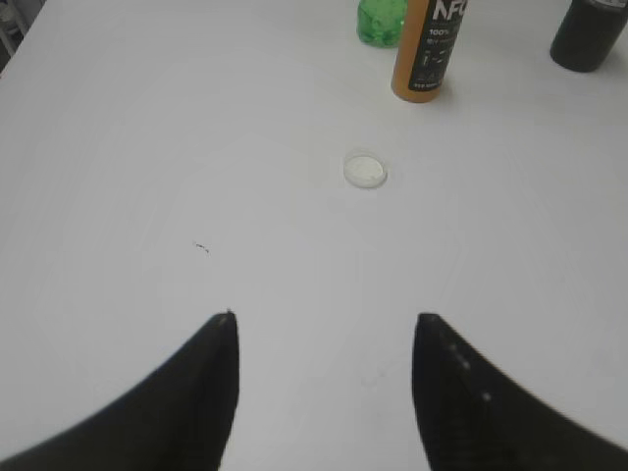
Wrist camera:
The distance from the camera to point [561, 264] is 39.0 cm.
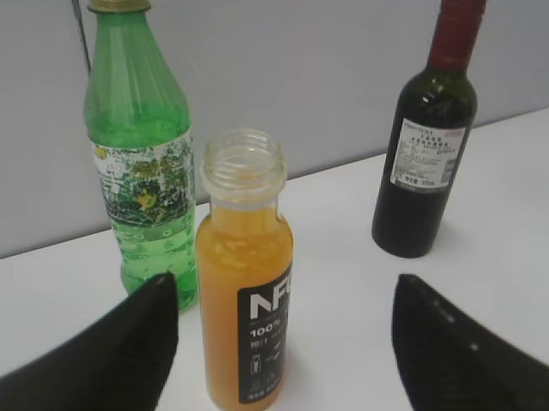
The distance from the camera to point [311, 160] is 51.0 cm.
